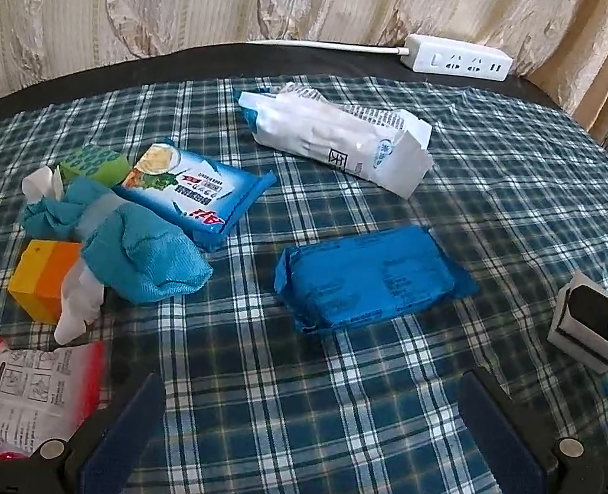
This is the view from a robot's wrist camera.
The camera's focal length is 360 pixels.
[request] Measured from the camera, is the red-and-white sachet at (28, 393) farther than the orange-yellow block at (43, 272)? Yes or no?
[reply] No
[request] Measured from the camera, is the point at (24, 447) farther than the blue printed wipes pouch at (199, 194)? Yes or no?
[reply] No
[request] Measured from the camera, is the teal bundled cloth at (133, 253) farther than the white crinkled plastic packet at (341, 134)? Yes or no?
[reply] No
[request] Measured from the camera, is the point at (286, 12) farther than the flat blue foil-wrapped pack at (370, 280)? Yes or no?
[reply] Yes
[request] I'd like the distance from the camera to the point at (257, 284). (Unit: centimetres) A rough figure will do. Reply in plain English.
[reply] The depth of the point at (257, 284) is 19 centimetres.
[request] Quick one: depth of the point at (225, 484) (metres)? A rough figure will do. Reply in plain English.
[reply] From where the picture was taken, the point at (225, 484) is about 0.12 metres away.
